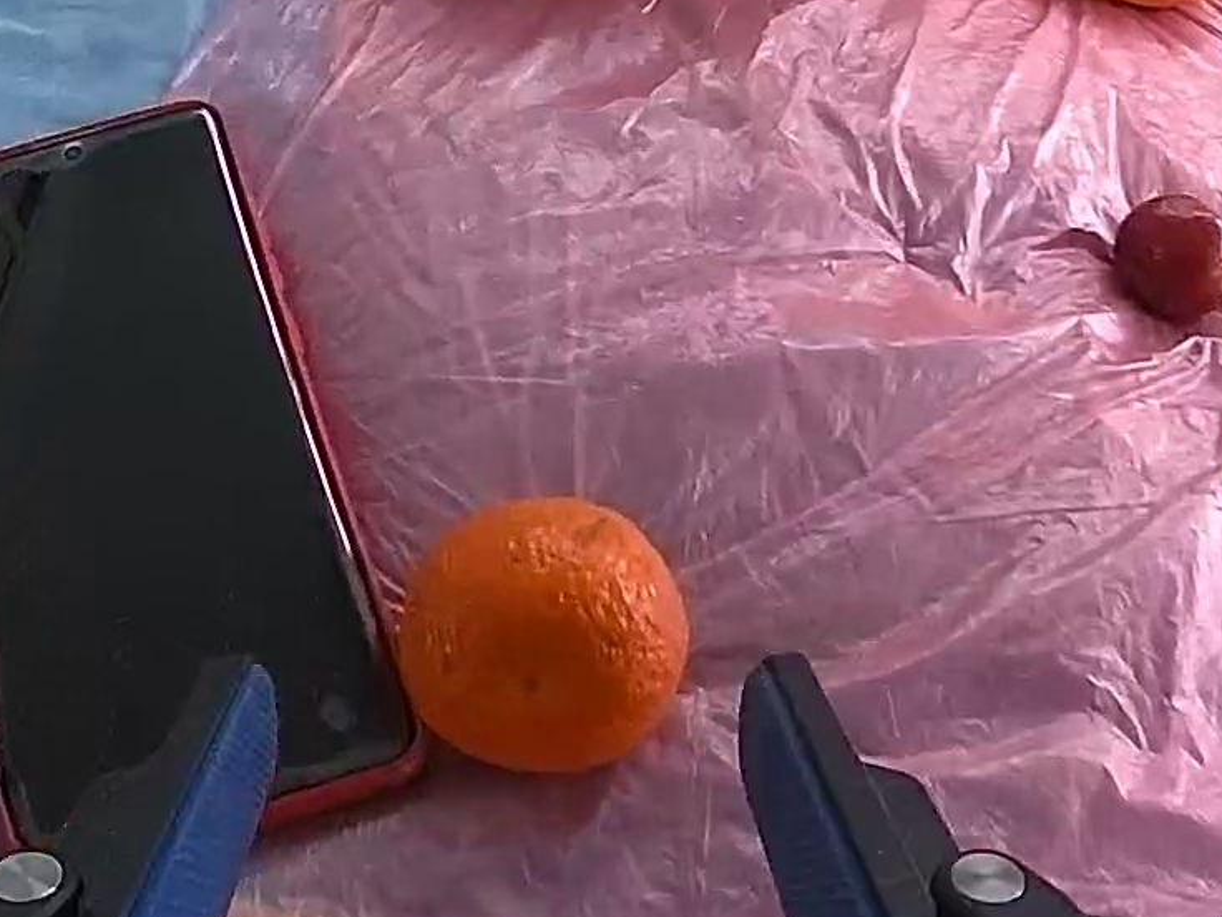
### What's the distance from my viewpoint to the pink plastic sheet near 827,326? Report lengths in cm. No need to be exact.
Estimated at 21 centimetres.

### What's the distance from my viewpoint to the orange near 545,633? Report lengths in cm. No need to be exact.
Estimated at 15 centimetres.

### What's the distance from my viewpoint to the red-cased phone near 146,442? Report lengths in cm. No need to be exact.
Estimated at 18 centimetres.

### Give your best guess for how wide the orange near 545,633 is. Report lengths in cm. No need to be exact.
Around 5 centimetres across.

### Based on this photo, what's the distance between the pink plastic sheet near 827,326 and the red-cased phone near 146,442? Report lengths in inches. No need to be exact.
Roughly 5 inches.

